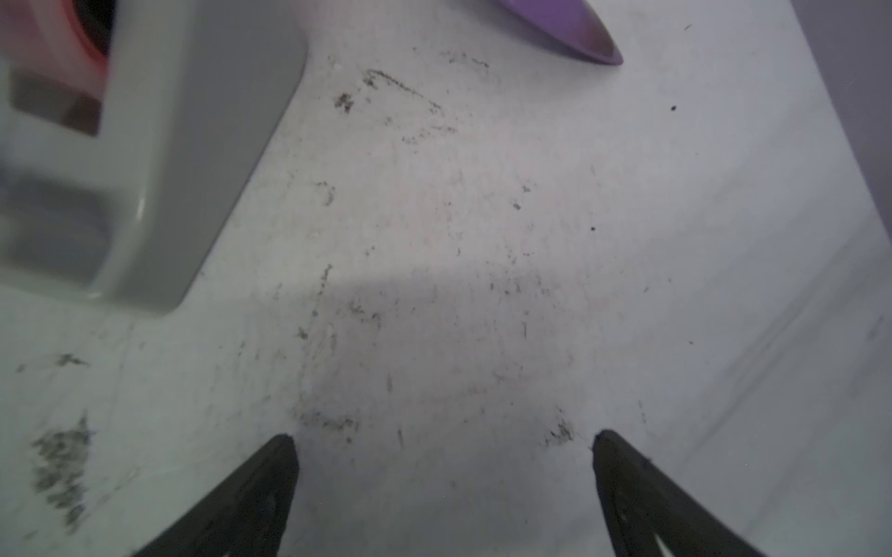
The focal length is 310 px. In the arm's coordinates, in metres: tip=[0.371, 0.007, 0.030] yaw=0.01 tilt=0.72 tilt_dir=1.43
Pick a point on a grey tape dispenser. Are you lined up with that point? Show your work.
Grey tape dispenser: pixel (145, 168)
Where the gripper would land if lowered vertically: (436, 440)
Gap right in the image ≈ -0.082 m
Gap up in the image ≈ 0.070 m
Image right, in the arm's axes = (cos(yaw), sin(yaw)) = (cos(0.01), sin(0.01)) = (1.000, 0.010)
Image up, in the arm's axes = (-sin(yaw), cos(yaw)) = (-0.010, 1.000)
Move = gap right * image right + gap up * image up = -0.082 * (1.000, 0.010) + 0.070 * (-0.010, 1.000) = (-0.083, 0.069) m
Target = tip + move = (0.371, 0.007) + (-0.083, 0.069) = (0.288, 0.076) m
Distance to move = sqrt((-0.083)^2 + 0.069^2) = 0.108 m
Lined up (within 0.02 m)? 0.108 >= 0.02, so no
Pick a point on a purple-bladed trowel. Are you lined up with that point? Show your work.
Purple-bladed trowel: pixel (570, 29)
Where the gripper would land if lowered vertically: (436, 440)
Gap right in the image ≈ 0.055 m
Gap up in the image ≈ 0.157 m
Image right, in the arm's axes = (cos(yaw), sin(yaw)) = (cos(0.01), sin(0.01)) = (1.000, 0.010)
Image up, in the arm's axes = (-sin(yaw), cos(yaw)) = (-0.010, 1.000)
Move = gap right * image right + gap up * image up = 0.055 * (1.000, 0.010) + 0.157 * (-0.010, 1.000) = (0.053, 0.158) m
Target = tip + move = (0.371, 0.007) + (0.053, 0.158) = (0.424, 0.165) m
Distance to move = sqrt(0.053^2 + 0.158^2) = 0.167 m
Lined up (within 0.02 m)? 0.167 >= 0.02, so no
